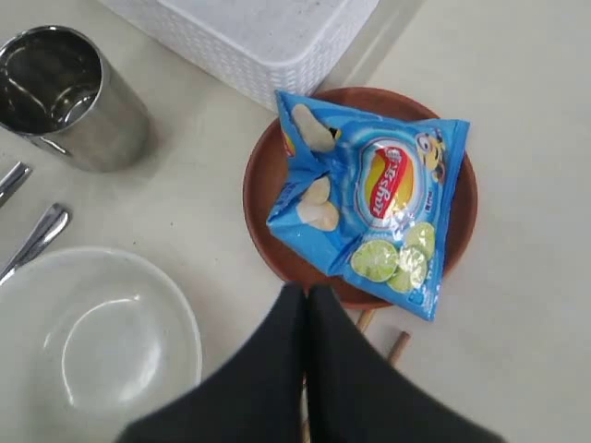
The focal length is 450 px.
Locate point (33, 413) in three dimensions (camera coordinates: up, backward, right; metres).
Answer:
(-0.123, -0.269, -0.153)

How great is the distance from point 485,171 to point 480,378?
0.440ft

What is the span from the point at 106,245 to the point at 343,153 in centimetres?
17.3

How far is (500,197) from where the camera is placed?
307mm

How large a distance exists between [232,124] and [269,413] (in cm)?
28.0

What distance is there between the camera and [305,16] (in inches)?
13.33

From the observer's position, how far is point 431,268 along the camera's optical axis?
26.2 cm

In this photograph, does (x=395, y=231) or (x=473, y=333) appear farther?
(x=473, y=333)

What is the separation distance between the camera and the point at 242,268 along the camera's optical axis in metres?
0.303

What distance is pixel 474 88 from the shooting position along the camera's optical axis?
1.066ft

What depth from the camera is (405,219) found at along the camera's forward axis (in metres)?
0.249

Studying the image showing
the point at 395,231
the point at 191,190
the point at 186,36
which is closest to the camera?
the point at 395,231

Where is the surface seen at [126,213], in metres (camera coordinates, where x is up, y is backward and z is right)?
(-0.007, -0.314, -0.116)

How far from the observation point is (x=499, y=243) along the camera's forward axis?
30.0 centimetres

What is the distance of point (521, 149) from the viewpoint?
31.4 centimetres

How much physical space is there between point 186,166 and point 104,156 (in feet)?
0.176

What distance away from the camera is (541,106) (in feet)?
1.050

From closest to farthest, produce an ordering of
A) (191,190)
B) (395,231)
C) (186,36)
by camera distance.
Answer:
(395,231), (186,36), (191,190)

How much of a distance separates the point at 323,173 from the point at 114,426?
199mm

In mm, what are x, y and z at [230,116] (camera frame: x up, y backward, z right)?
(63, -327, -46)

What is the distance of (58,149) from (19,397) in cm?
14.6

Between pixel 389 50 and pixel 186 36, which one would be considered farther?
pixel 389 50
